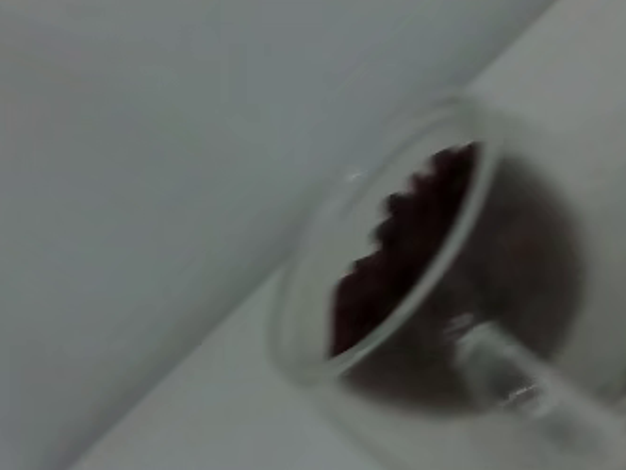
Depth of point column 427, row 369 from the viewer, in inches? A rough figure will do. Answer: I'd estimate 11 inches.
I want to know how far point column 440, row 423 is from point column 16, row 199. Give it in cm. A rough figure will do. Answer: Somewhere around 35 centimeters.
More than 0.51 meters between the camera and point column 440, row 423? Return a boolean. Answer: false
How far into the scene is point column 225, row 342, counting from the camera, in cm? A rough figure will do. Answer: Maybe 57 centimeters.
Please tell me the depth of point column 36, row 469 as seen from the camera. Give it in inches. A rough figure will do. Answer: About 27 inches.
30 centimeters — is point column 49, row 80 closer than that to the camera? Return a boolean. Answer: false
